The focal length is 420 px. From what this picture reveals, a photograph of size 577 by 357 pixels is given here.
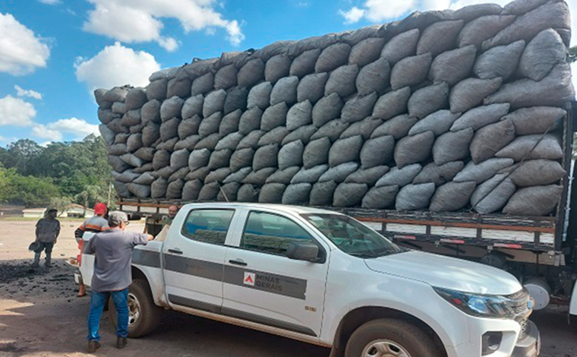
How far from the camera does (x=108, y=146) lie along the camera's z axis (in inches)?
369

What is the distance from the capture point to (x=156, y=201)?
8211mm

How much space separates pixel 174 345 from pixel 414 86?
439 centimetres

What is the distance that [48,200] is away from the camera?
2259 inches

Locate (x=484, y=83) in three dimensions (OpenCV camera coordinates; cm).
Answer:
(237, -115, 504)

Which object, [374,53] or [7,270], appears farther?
[7,270]

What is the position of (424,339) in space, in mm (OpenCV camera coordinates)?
(930, 1101, 2850)

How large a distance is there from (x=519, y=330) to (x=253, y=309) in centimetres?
208

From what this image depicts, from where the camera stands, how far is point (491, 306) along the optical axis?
2836 mm

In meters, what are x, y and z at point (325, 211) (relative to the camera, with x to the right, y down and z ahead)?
(0.38, 0.34, 4.25)

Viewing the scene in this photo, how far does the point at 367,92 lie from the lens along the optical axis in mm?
5984

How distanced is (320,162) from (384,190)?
3.77ft

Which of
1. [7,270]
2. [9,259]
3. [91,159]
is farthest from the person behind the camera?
[91,159]

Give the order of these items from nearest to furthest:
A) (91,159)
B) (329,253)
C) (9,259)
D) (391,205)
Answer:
(329,253) → (391,205) → (9,259) → (91,159)

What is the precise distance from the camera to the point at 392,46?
19.0 feet

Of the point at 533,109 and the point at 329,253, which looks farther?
the point at 533,109

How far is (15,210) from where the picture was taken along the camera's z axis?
5744cm

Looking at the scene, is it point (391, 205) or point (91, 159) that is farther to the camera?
point (91, 159)

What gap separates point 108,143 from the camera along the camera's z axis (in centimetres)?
941

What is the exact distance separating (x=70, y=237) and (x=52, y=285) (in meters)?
12.9

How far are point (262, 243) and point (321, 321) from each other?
89 cm

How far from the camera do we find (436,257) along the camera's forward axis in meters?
3.70

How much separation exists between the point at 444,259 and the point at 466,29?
318 cm
